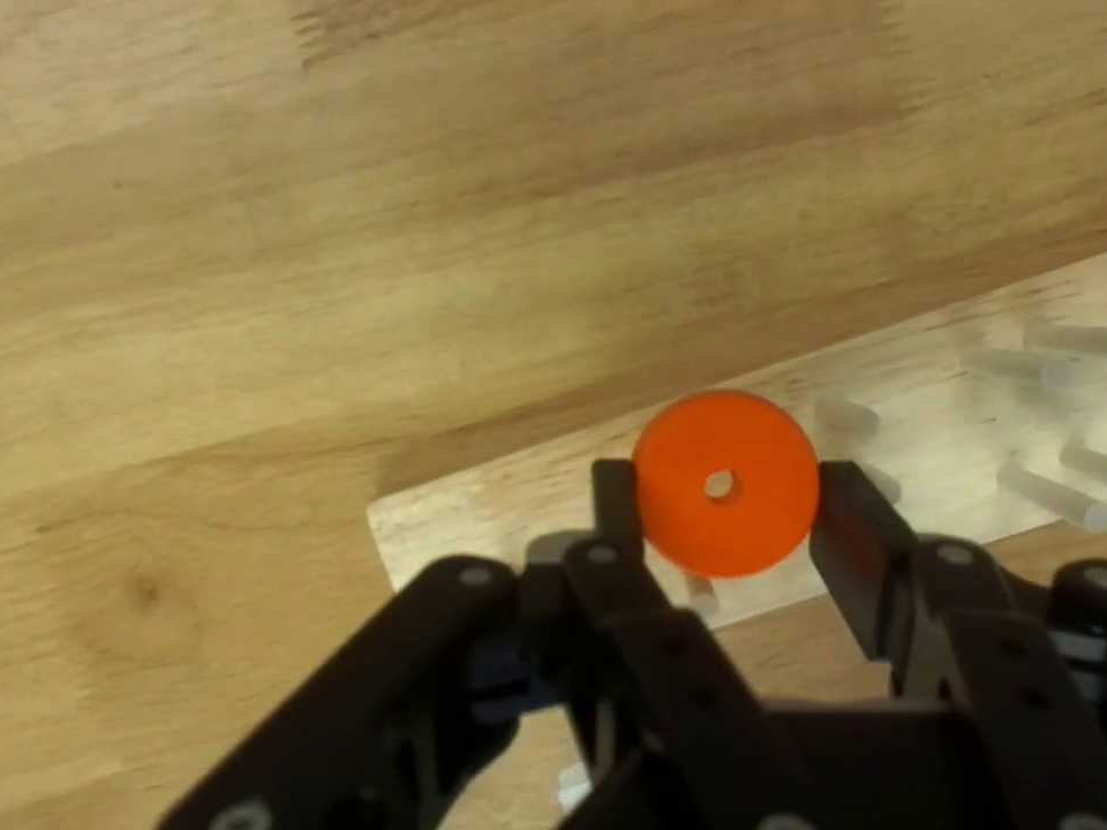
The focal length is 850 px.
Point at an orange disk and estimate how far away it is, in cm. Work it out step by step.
Position in the image: (758, 502)
Edges: (668, 406), (780, 562)
Size in pixels = sqrt((780 - 668)^2 + (562 - 406)^2) = 192 px
True size ≈ 3.6 cm
Depth = focal length * true size / size in pixels = 850 * 3.6 / 192 = 15.9 cm
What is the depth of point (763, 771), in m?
0.075
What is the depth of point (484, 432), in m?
0.204
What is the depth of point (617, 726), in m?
0.101
